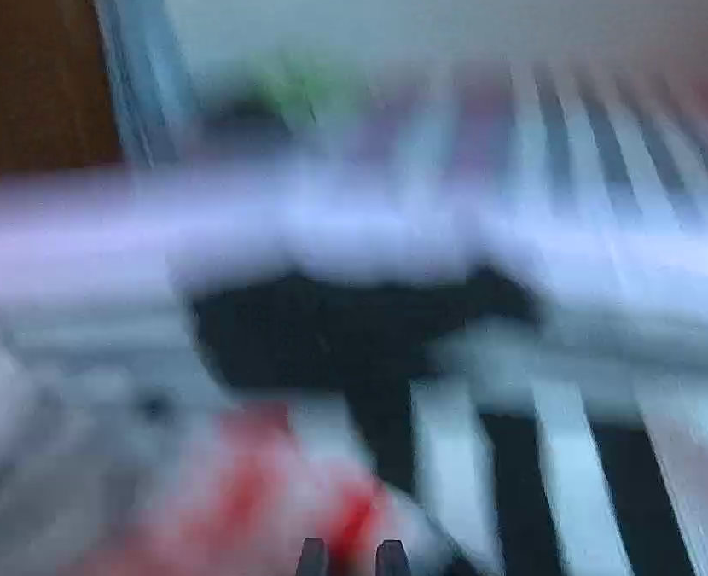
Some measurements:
Looking through the camera, the spot at pixel (209, 165) is about 1.175 m away.
The spot at pixel (334, 278) is at a depth of 0.282 m.
The z-distance from the camera to the spot at pixel (426, 248) is 0.297 m.
From where the picture was taken, the spot at pixel (400, 389) is about 0.216 m away.
